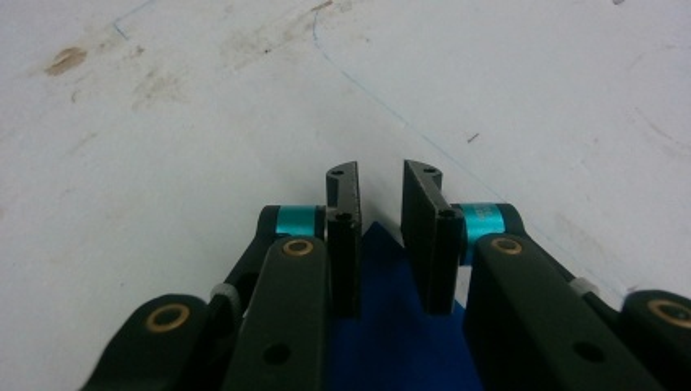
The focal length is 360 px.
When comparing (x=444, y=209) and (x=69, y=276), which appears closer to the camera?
(x=444, y=209)

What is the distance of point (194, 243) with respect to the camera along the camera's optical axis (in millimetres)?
110

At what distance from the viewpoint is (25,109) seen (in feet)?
0.433

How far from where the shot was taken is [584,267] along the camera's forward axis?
0.105 metres

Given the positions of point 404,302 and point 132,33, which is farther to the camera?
point 132,33

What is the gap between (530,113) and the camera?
128 millimetres

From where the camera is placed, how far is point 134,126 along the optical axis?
128mm

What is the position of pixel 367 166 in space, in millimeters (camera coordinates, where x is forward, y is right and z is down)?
(120, 8, -9)

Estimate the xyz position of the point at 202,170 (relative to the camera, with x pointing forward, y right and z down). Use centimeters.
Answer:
(12.0, -4.8, -0.8)

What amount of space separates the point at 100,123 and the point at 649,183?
0.631 feet

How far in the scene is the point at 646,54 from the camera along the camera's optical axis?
13.9 centimetres

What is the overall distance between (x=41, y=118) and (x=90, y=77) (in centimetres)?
2.3

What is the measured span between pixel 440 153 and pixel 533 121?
0.123ft

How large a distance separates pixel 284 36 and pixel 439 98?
0.068m

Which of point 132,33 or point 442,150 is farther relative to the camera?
point 132,33

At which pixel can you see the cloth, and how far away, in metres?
(383, 342), 0.090 metres

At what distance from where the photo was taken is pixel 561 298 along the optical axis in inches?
2.23

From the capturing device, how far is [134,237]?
0.111 metres
